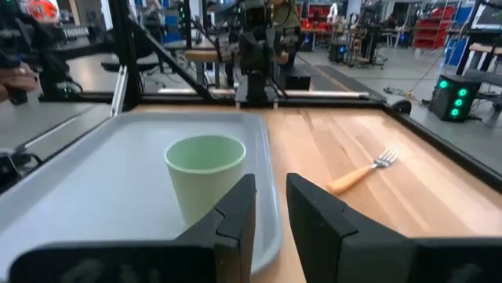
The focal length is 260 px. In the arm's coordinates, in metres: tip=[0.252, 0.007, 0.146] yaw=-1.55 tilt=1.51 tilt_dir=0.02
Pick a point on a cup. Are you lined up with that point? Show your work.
Cup: pixel (205, 158)
Spot straight below the gripper: below the image
Error right in the image ≈ -0.062 m
Error up in the image ≈ 0.167 m
Image right, in the arm's axes = (cos(yaw), sin(yaw)) = (cos(-1.55), sin(-1.55)) = (0.021, -1.000)
Image up, in the arm's axes = (-sin(yaw), cos(yaw)) = (1.000, 0.021)
Move = error right × image right + error up × image up = -0.062 × (0.021, -1.000) + 0.167 × (1.000, 0.021) = (0.166, 0.066) m
Target = tip + move = (0.252, 0.007) + (0.166, 0.066) = (0.418, 0.073) m
Distance to move = √(0.166² + 0.066²) = 0.179 m
Lined up (within 0.02 m)? 0.179 ≥ 0.02, so no
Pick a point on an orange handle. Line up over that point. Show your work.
Orange handle: pixel (340, 185)
Spot straight below the gripper: below the image
Error right in the image ≈ 0.122 m
Error up in the image ≈ 0.219 m
Image right, in the arm's axes = (cos(yaw), sin(yaw)) = (cos(-1.55), sin(-1.55)) = (0.021, -1.000)
Image up, in the arm's axes = (-sin(yaw), cos(yaw)) = (1.000, 0.021)
Move = error right × image right + error up × image up = 0.122 × (0.021, -1.000) + 0.219 × (1.000, 0.021) = (0.222, -0.117) m
Target = tip + move = (0.252, 0.007) + (0.222, -0.117) = (0.474, -0.110) m
Distance to move = √(0.222² + (-0.117)²) = 0.251 m
Lined up to begin with (within 0.02 m)? 0.251 ≥ 0.02, so no
